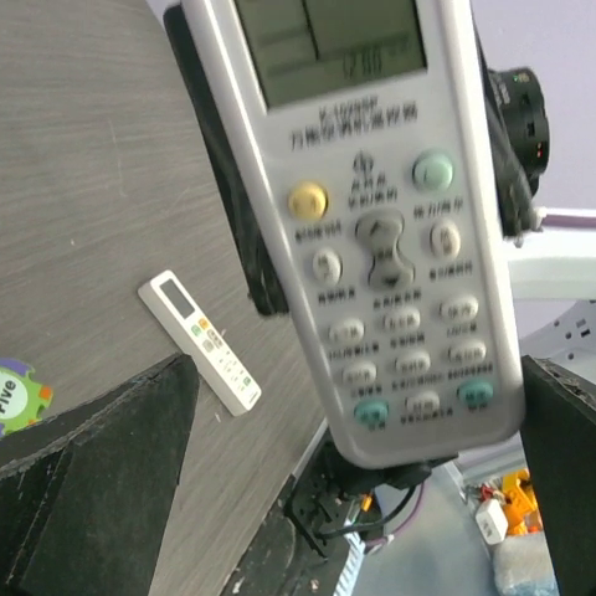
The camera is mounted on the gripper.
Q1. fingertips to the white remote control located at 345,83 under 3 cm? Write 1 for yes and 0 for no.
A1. 0

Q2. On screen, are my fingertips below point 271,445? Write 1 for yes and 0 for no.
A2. 0

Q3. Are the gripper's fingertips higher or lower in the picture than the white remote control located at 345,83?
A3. lower

